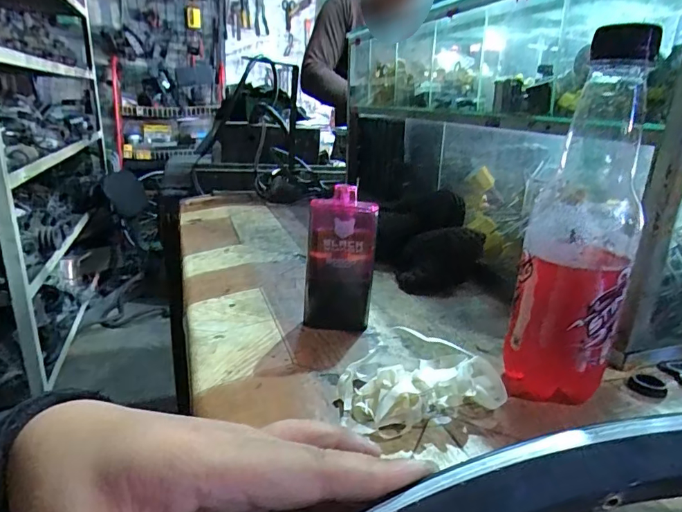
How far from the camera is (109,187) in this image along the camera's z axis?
96.14 inches

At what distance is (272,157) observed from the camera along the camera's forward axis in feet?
2.668

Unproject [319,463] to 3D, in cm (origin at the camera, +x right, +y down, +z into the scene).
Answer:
(-0.7, 6.8, 15.3)

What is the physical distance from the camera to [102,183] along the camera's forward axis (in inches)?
95.78

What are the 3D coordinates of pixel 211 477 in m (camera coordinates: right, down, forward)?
(-0.041, 0.069, 0.146)

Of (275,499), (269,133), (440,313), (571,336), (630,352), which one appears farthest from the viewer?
(269,133)

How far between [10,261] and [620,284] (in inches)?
59.12

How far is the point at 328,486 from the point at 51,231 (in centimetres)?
178.3

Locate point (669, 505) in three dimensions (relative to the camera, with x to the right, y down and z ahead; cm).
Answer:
(14.0, 10.7, 20.0)

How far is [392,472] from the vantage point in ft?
0.513

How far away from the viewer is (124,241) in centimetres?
252.2

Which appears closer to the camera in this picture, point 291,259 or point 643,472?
point 643,472

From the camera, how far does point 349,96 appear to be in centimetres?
78.2

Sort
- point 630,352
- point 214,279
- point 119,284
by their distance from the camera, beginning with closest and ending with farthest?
point 630,352 → point 214,279 → point 119,284

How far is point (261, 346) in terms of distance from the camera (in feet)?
1.031

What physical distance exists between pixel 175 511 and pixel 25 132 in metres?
1.956

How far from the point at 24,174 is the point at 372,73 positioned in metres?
1.184

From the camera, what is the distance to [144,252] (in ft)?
8.379

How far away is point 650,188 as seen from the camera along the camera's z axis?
27.8cm

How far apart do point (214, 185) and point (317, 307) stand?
0.550 m

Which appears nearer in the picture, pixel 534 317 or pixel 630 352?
pixel 534 317

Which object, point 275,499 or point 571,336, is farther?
point 571,336

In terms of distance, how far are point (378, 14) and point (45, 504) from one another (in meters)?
1.154
